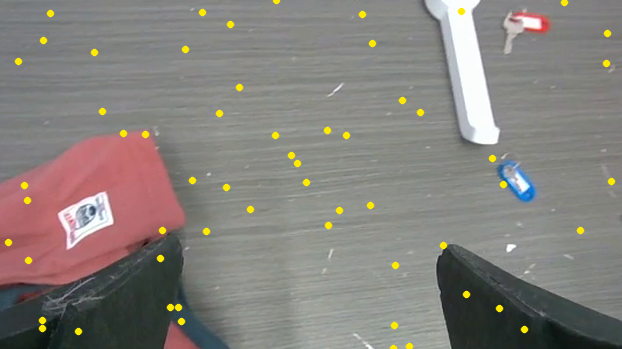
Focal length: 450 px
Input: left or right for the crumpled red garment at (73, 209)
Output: left
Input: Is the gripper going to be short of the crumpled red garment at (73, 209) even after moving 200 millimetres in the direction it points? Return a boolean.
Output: false
